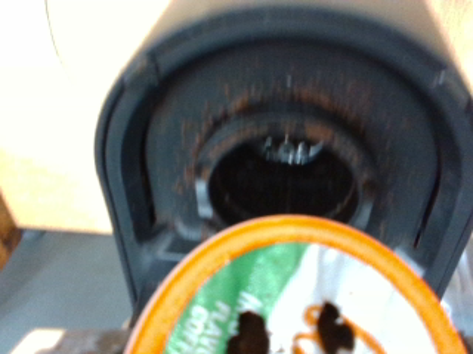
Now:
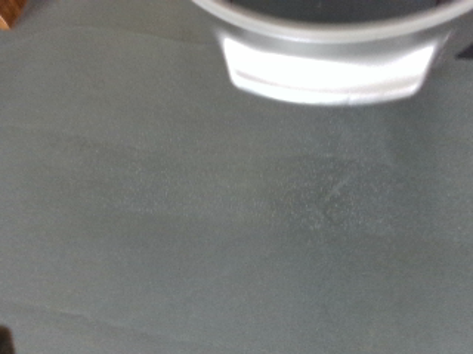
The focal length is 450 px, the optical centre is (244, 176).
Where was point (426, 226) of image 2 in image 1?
out of view
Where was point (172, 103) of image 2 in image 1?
out of view
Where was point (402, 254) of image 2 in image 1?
out of view
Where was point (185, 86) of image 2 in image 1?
out of view
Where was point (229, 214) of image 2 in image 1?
out of view
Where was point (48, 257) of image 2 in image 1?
out of view
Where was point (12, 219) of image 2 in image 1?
out of view
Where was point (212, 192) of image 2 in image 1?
out of view
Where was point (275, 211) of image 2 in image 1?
out of view
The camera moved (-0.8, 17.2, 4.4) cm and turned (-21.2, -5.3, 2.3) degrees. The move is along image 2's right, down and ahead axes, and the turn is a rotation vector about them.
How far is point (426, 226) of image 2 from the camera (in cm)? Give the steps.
In image 1: out of view, so can't triangulate
Depth by eye ≈ 31.5 cm
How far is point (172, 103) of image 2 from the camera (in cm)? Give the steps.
In image 1: out of view, so can't triangulate
Depth by eye ≈ 39.8 cm
